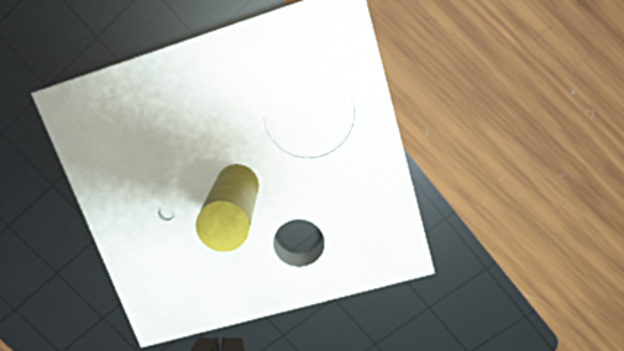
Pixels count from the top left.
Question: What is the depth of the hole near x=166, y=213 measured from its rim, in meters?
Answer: 0.005

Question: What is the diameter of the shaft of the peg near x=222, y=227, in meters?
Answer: 0.023

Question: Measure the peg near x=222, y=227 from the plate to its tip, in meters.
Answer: 0.061

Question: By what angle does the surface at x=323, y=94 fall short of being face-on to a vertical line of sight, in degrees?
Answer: 0

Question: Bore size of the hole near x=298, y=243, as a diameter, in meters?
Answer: 0.028

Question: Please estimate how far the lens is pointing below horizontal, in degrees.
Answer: 74

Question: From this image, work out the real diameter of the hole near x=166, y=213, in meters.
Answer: 0.009

